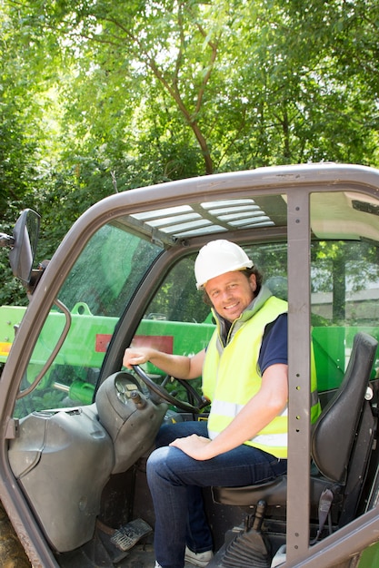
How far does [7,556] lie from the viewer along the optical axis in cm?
239

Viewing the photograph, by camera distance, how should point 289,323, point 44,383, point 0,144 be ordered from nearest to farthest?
point 289,323
point 44,383
point 0,144

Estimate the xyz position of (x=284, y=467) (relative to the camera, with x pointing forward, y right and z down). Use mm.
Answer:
(2357, 379, 731)

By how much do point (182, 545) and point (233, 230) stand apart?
4.91ft

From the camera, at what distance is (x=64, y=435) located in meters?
2.46

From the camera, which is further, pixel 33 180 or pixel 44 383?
pixel 33 180

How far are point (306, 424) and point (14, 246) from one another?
1.22 metres

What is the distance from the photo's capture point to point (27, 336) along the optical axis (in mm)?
2346

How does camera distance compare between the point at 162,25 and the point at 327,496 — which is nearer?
the point at 327,496

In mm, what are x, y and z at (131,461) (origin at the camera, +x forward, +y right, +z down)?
(2770, -271, 829)

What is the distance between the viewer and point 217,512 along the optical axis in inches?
107

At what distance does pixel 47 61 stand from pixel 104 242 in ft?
21.3

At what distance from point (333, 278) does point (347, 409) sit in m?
0.82

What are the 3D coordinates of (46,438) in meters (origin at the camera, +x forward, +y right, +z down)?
(2.42, -0.58, 0.63)

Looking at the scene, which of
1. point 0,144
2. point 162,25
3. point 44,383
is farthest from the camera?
point 0,144

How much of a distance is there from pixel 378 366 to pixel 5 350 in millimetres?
2581

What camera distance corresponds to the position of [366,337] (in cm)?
223

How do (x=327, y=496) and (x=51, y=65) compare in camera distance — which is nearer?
(x=327, y=496)

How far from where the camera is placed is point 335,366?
269 cm

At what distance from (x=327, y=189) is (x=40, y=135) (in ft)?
29.9

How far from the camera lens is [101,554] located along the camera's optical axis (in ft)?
8.54

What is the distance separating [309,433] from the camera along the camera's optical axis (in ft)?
6.18

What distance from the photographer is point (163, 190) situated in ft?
6.97
